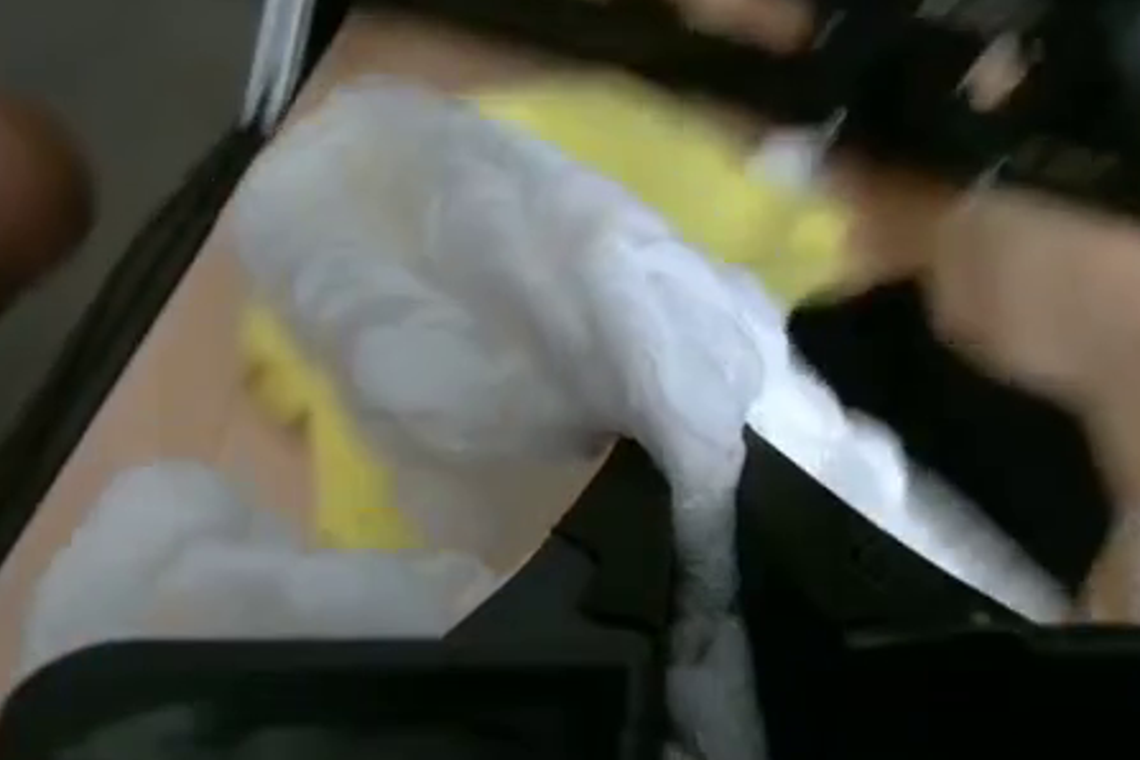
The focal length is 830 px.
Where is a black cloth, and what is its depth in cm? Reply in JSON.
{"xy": [985, 432], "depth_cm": 35.2}
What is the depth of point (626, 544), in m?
0.071
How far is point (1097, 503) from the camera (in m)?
0.367
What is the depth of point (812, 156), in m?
0.534
